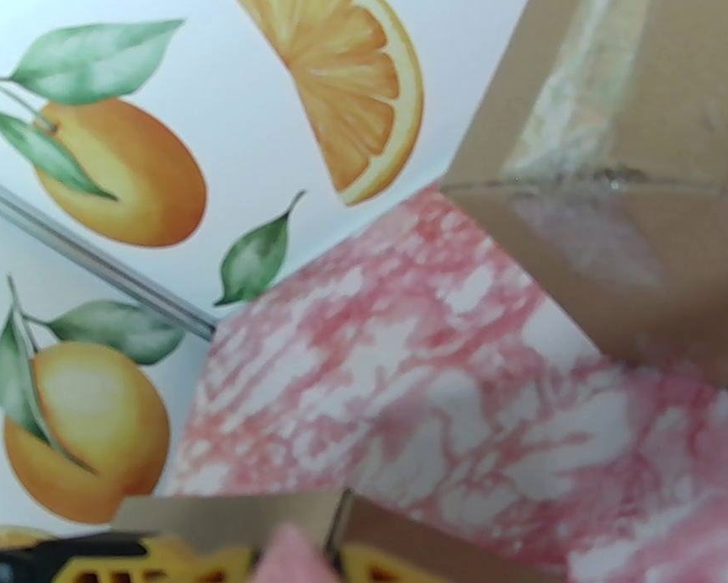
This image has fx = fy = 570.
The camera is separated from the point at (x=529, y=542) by 28.7cm.
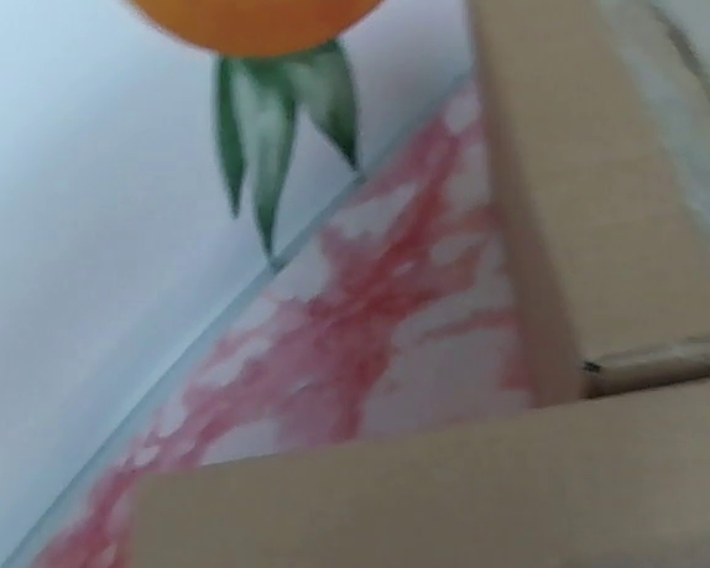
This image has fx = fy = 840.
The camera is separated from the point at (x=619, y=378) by 20.0cm.
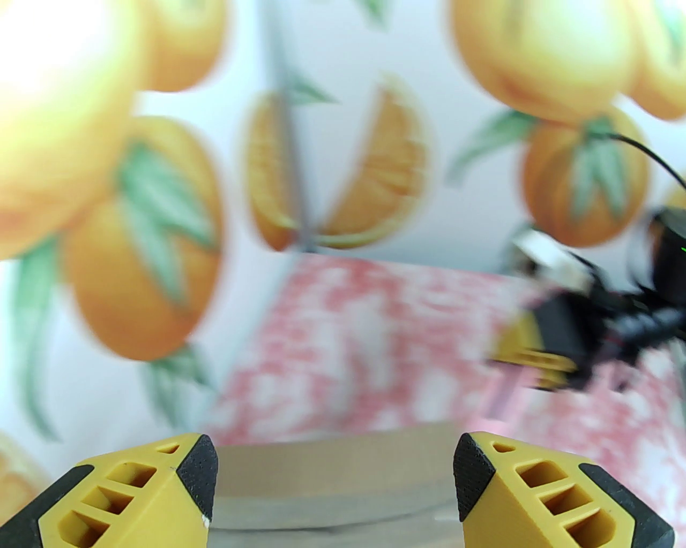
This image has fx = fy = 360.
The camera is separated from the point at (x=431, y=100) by 48.1cm.
